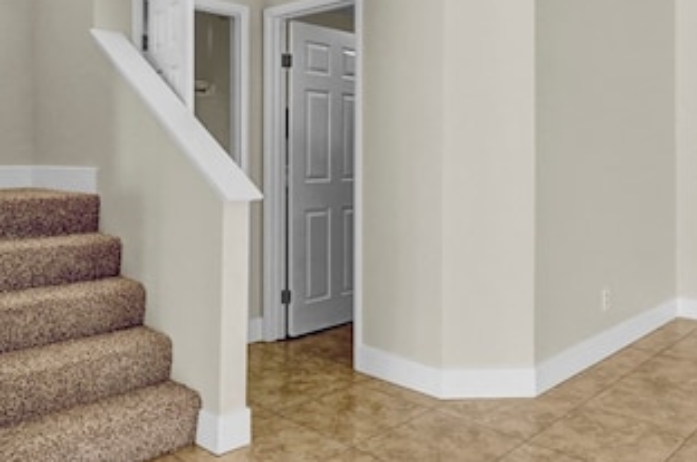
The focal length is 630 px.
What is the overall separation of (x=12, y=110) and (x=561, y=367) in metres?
3.72

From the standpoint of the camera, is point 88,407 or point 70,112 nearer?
point 88,407

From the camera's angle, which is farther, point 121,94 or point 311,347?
point 311,347

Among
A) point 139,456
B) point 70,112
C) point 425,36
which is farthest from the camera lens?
point 70,112

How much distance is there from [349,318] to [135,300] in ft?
6.16

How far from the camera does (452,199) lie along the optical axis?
10.1 ft

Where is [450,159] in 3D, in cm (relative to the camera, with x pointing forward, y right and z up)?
(305, 51, 36)

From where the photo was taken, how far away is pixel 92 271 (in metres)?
3.21

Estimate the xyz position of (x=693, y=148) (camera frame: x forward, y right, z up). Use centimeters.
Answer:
(429, 252, 60)

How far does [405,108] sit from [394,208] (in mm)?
528

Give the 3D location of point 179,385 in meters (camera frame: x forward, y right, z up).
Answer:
(2.82, -0.68, -0.63)

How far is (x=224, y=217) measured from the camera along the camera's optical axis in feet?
8.33

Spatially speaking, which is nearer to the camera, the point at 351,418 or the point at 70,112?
the point at 351,418

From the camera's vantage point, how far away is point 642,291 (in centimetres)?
402

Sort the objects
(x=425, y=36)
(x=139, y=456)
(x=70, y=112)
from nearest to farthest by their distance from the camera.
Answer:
(x=139, y=456) < (x=425, y=36) < (x=70, y=112)

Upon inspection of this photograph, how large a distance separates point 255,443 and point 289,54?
2.35 metres

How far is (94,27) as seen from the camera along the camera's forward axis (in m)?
3.52

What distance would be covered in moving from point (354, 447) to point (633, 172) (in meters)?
2.50

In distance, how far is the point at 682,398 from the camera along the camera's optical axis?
9.90ft

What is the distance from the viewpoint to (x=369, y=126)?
133 inches

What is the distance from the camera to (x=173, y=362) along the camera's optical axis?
9.52 ft

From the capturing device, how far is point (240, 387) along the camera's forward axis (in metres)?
2.69

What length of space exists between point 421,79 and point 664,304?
2.59 m
